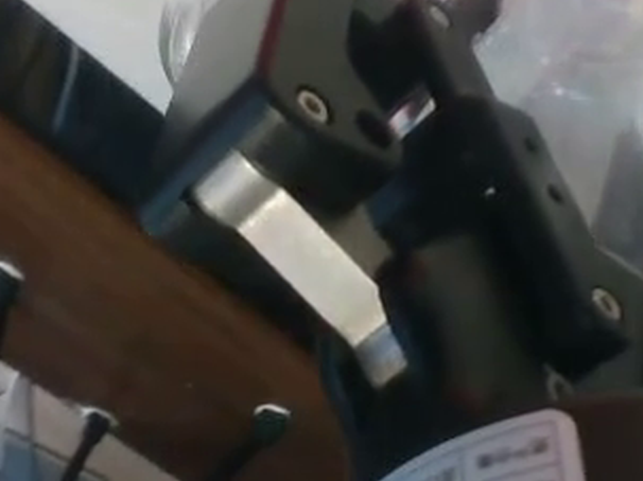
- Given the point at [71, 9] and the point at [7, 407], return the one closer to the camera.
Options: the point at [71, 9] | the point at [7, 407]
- the point at [71, 9]
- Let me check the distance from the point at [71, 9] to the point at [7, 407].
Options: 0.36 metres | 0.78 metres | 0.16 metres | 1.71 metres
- 0.78 metres
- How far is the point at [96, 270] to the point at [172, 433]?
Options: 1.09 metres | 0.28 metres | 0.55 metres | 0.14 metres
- 0.28 metres
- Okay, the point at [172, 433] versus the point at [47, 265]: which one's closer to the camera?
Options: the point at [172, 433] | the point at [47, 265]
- the point at [47, 265]
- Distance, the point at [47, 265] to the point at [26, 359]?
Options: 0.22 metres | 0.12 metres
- 0.22 metres
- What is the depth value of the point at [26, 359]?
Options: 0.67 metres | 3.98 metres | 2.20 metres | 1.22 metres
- 1.22 metres
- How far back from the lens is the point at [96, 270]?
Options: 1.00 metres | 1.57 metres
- 1.00 metres
